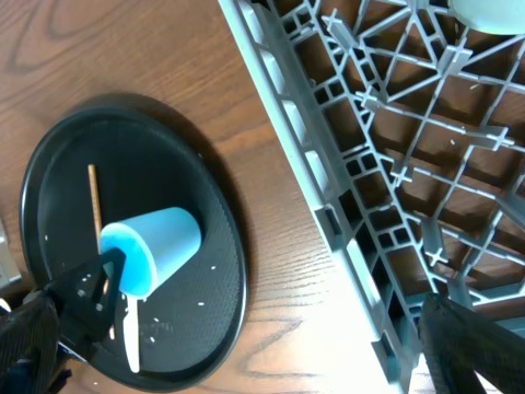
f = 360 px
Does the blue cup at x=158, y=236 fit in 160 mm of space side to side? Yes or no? yes
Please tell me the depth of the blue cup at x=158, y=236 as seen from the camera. Approximately 33.1 cm.
